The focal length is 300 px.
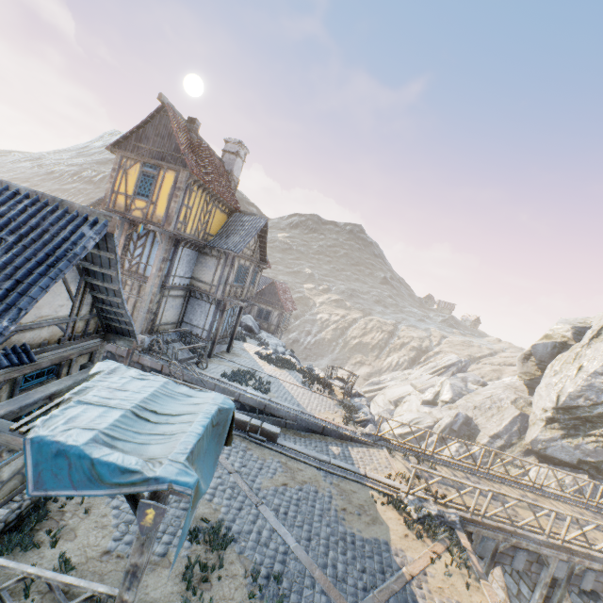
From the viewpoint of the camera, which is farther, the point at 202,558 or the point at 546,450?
the point at 546,450

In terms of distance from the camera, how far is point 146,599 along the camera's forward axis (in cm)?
549

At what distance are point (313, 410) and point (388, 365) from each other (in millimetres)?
44755

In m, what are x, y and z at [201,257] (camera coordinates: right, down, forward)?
(-6.43, -2.81, 19.31)

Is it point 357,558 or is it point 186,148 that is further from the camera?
point 186,148

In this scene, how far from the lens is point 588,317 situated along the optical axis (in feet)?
108

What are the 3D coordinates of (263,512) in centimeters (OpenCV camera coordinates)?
(-106, 584, 837)

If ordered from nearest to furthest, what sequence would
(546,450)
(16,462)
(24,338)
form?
(24,338), (16,462), (546,450)

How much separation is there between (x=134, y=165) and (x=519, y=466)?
121 ft

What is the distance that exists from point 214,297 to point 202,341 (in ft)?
10.0

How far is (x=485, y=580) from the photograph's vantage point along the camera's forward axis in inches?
331

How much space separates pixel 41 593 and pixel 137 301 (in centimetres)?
1412

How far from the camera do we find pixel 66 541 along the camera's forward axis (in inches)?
238

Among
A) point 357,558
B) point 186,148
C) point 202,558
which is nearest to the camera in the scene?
point 202,558

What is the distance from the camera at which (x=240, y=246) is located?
737 inches

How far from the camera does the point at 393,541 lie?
8.87 m

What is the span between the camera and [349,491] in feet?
34.6

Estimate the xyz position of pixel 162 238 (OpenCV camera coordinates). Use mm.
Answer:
(-7382, -3328, 16016)

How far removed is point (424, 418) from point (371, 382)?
15.5m

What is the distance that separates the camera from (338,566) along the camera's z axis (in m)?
7.45

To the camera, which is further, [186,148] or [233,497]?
[186,148]

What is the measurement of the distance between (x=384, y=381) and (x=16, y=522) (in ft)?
167

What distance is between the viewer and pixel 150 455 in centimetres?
478
